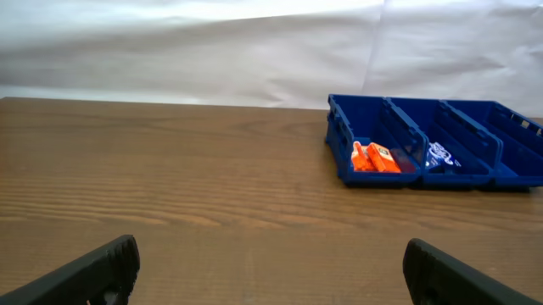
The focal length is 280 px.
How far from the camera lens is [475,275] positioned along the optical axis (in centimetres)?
6.8

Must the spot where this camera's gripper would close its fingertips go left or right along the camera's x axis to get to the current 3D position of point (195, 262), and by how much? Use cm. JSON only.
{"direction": "left", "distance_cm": 7.1}

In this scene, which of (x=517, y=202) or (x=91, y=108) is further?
(x=91, y=108)

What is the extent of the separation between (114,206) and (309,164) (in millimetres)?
276

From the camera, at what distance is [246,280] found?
0.26 m

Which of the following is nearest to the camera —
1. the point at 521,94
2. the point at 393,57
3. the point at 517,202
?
the point at 517,202

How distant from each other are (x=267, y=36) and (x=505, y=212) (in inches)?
17.94

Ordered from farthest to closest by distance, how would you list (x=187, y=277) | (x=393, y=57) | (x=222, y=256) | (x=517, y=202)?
(x=393, y=57) > (x=517, y=202) > (x=222, y=256) > (x=187, y=277)

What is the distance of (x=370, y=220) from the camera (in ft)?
1.11

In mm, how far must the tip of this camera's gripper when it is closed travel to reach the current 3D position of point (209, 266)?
201

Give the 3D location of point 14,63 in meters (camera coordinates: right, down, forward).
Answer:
(-0.493, -0.176, 0.537)

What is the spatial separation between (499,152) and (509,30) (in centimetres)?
31.2

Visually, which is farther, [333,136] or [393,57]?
[393,57]

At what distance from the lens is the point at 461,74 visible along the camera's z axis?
550mm

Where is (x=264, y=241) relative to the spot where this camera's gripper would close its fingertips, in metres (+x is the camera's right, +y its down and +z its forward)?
(-0.002, 0.062, 0.206)

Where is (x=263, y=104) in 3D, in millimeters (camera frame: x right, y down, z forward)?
(-4, -103, 584)

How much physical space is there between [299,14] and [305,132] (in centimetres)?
21.1

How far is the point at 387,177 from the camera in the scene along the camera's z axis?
362mm

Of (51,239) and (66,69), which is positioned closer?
(51,239)

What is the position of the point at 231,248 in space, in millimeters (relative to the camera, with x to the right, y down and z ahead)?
(-37, 102, 293)

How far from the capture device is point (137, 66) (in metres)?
0.54

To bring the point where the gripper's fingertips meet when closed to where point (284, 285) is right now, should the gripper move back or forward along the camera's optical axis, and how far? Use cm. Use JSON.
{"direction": "forward", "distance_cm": 16.4}

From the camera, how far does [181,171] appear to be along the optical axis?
0.40 metres

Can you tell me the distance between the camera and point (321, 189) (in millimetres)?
383

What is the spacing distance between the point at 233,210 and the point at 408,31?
454 mm

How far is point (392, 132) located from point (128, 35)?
1.628 ft

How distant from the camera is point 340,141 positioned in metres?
0.39
